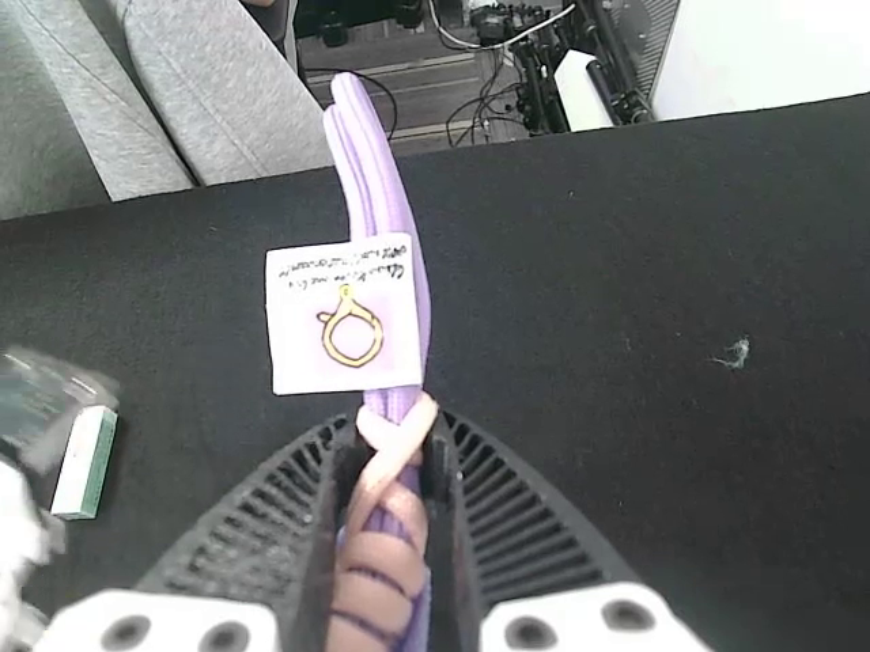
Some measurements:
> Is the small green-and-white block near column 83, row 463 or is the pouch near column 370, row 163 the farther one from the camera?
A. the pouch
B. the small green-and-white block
B. the small green-and-white block
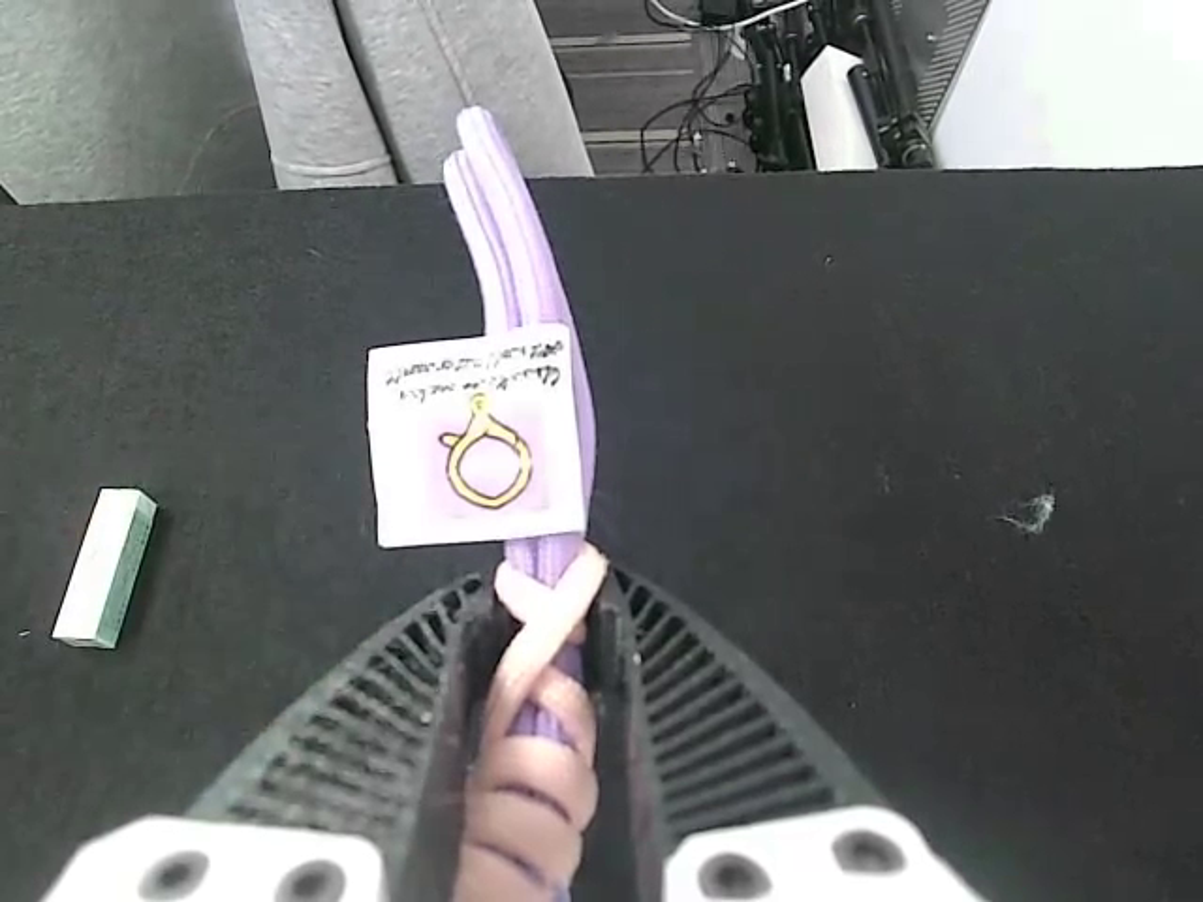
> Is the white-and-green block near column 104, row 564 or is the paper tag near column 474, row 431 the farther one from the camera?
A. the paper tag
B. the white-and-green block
B. the white-and-green block
